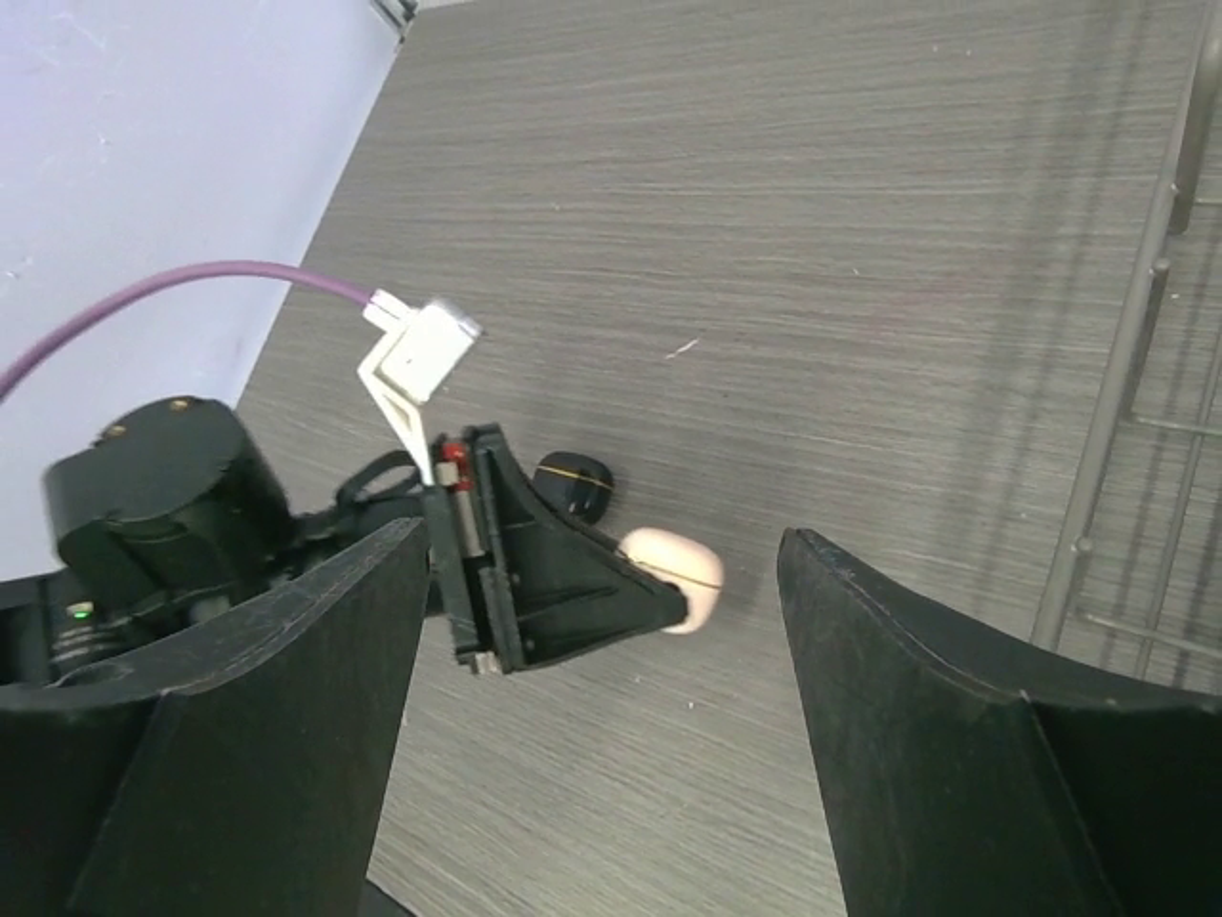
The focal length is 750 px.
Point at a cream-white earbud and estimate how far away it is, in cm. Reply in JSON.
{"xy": [680, 562], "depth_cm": 34.6}
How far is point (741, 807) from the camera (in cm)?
36.9
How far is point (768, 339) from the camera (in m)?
0.447
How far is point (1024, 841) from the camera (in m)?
0.063
